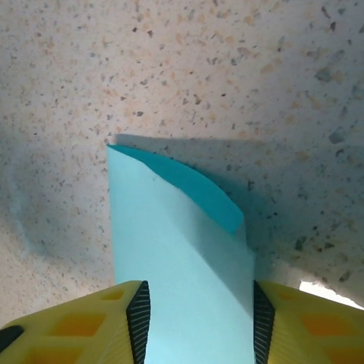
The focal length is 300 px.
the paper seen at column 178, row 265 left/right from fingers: 0.9 cm left.
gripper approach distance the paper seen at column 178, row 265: 3.6 cm.
